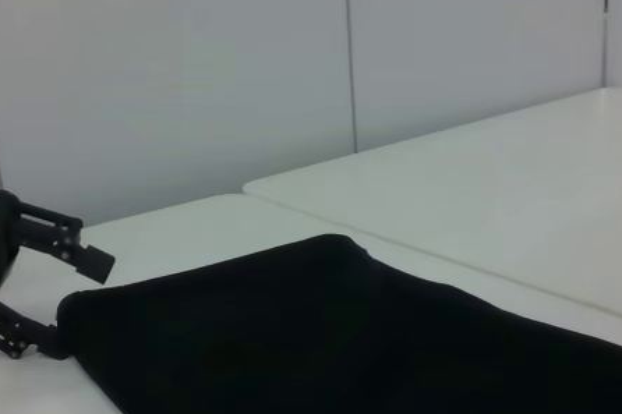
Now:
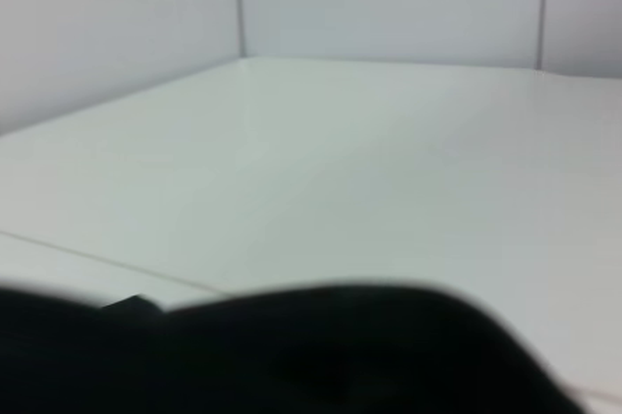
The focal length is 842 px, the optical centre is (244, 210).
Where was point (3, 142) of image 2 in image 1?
[364, 160]
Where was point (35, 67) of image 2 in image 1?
[397, 91]
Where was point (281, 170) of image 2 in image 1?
out of view
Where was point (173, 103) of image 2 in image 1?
[530, 131]
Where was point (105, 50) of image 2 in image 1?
[463, 77]
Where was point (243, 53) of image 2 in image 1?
[603, 83]
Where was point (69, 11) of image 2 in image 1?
[434, 39]
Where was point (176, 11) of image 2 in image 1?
[537, 40]
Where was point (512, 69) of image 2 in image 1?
out of view
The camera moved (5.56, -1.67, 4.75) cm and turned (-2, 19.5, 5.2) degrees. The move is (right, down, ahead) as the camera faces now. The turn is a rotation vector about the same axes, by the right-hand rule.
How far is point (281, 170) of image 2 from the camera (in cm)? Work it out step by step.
In image 1: out of view, so can't triangulate
Estimated depth ≈ 70.2 cm
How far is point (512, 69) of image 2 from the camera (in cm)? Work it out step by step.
In image 1: out of view, so can't triangulate
Estimated depth ≈ 97.4 cm
